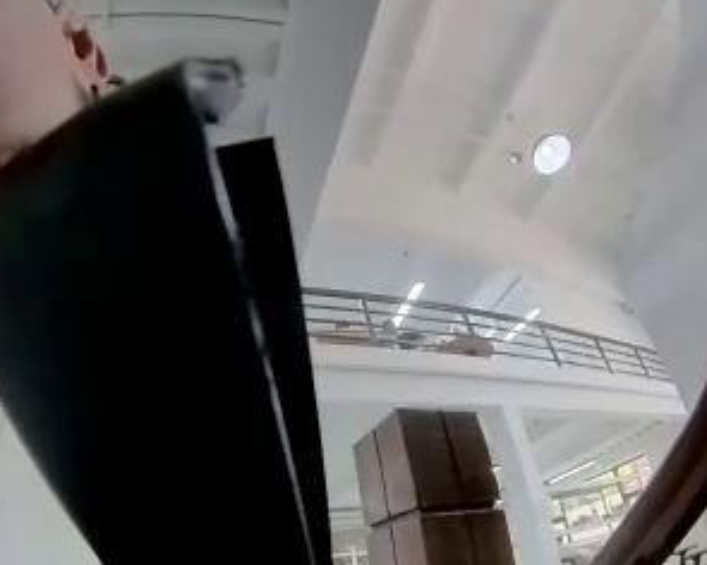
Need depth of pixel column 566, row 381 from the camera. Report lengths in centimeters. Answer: I'd estimate 379.5 centimeters.
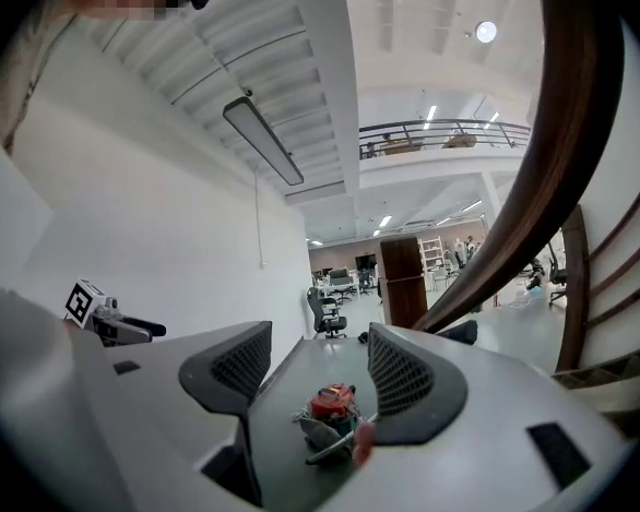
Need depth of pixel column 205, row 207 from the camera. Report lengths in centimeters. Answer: I'd estimate 118.9 centimeters.
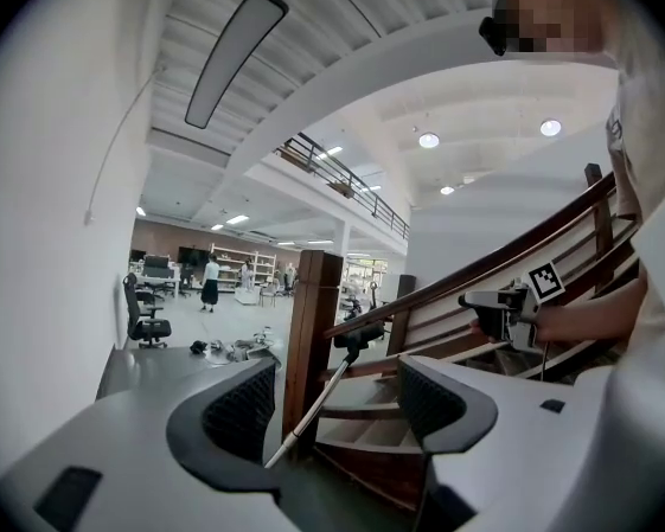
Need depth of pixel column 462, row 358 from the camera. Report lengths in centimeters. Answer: I'd estimate 130.1 centimeters.
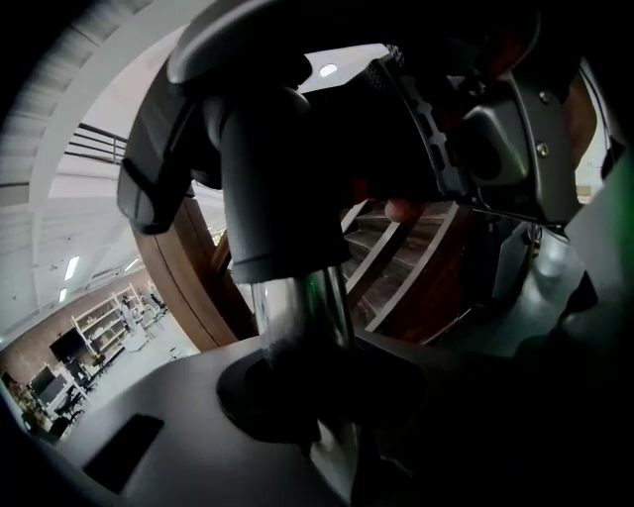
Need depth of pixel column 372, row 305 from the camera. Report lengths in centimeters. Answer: I'd estimate 71.0 centimeters.
